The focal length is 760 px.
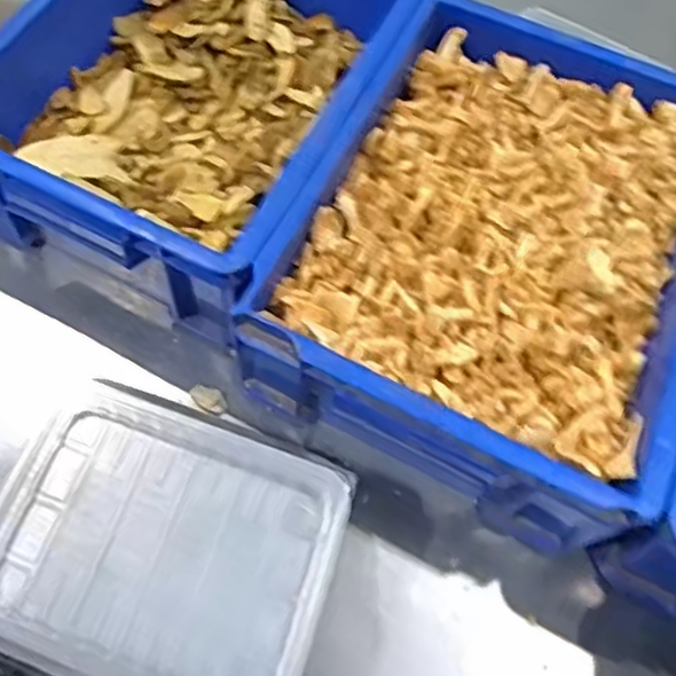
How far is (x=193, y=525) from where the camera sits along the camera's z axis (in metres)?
0.447

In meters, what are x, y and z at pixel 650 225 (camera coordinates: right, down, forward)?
(0.225, -0.084, 0.572)

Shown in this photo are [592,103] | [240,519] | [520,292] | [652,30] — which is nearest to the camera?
[240,519]

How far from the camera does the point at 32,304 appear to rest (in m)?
0.585

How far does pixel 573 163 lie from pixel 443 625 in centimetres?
32.9

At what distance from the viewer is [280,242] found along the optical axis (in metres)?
0.485

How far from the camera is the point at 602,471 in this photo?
464 millimetres

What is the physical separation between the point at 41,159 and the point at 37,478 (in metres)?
0.261

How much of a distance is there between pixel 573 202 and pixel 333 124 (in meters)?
0.181

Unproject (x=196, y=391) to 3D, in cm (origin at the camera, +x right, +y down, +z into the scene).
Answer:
(-10.8, 3.9, 57.8)

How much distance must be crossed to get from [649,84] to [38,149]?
0.476 m

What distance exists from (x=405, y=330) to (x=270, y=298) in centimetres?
9.0

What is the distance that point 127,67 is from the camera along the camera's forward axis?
2.091 feet

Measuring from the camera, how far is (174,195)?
58.0 centimetres

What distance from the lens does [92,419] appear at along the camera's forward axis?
462mm

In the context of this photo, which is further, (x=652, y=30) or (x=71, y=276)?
(x=652, y=30)

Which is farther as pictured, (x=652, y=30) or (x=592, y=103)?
(x=652, y=30)

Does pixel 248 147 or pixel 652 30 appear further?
pixel 652 30

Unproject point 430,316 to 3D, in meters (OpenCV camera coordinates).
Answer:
(0.059, -0.015, 0.505)

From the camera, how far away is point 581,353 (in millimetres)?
512

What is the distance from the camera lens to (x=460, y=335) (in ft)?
1.645

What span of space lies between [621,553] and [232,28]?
51.0 centimetres

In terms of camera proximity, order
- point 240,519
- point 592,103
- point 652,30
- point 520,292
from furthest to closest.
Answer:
point 652,30, point 592,103, point 520,292, point 240,519
